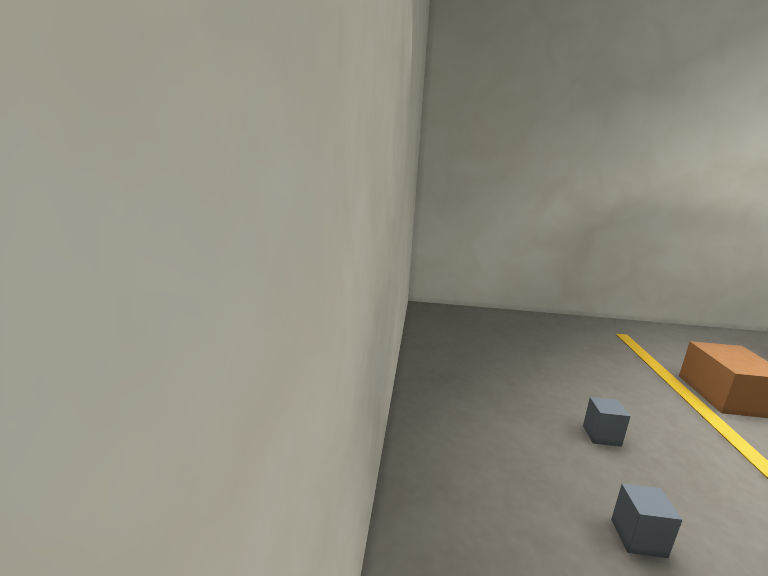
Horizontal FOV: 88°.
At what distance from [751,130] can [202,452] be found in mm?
4330

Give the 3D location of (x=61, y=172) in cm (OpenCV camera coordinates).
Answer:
(-10.6, -3.8, 13.1)

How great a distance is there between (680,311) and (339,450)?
397.8 centimetres

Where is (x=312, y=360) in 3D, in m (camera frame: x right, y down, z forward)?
(-0.084, 0.085, 0.470)

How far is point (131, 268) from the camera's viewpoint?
0.545 feet

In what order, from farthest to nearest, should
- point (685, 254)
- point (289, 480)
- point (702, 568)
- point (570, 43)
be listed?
point (685, 254), point (570, 43), point (702, 568), point (289, 480)

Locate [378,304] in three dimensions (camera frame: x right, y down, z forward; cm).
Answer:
(-1.6, 4.8, 116.0)

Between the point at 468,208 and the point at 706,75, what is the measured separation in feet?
6.536

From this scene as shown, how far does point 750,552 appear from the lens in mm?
1455

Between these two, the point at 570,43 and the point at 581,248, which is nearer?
the point at 570,43

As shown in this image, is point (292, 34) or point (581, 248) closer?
point (292, 34)

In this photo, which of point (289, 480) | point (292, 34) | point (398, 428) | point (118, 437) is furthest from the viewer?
point (398, 428)

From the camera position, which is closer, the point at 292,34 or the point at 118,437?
the point at 118,437

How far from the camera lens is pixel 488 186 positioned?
3.448m

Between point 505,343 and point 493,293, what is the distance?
0.790 meters

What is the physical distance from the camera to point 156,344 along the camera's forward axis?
0.610 feet

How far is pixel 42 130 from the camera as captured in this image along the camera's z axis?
0.405ft

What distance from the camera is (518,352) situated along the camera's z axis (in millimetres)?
2908

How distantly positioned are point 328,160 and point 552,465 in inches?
73.43

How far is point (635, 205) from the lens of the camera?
3.360m

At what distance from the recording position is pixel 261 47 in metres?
0.269

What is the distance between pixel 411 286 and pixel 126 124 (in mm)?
3665

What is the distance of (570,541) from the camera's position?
146.1 centimetres
